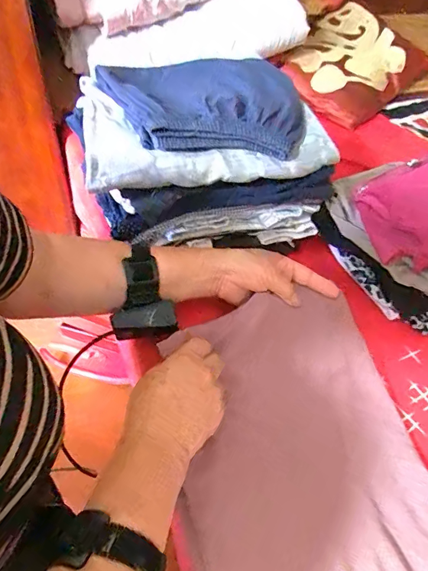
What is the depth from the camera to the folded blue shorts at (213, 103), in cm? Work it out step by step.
Edges: (97, 87), (302, 103)
Actual size across the view ~ 24.8 cm
Apparent size = sqrt((302 - 97)**2 + (103 - 87)**2) = 206 px
Focal length ~ 420 px
Depth = focal length * actual size / apparent size = 420 * 24.8 / 206 = 50.6 cm
